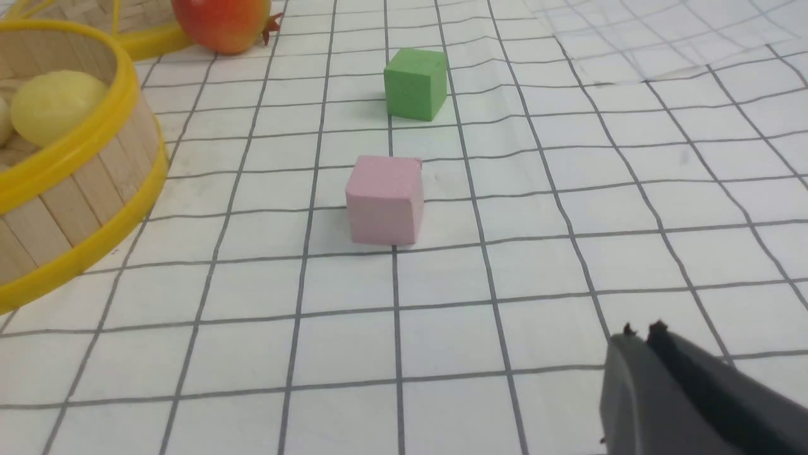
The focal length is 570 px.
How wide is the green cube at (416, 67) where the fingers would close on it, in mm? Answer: Around 43 millimeters
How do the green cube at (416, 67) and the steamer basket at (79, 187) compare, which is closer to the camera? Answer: The steamer basket
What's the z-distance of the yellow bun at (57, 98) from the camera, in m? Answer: Around 0.326 meters
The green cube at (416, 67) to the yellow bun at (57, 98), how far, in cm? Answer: Around 21.3 centimeters
